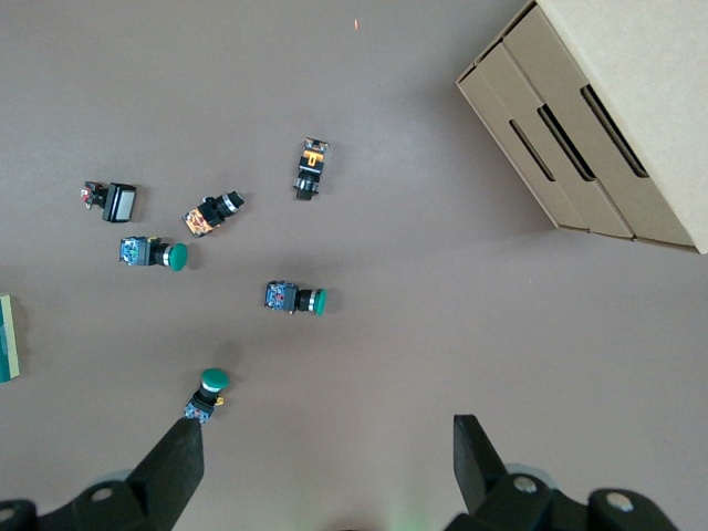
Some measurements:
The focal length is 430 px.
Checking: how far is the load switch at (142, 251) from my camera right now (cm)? Approximately 55.5 centimeters.
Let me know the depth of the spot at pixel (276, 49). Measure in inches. Roughly 21.4 inches.
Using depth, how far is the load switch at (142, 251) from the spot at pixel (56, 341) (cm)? Straight line: 20.1 centimeters.
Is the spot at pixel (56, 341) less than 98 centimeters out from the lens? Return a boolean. True
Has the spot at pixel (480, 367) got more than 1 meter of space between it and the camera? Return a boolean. False
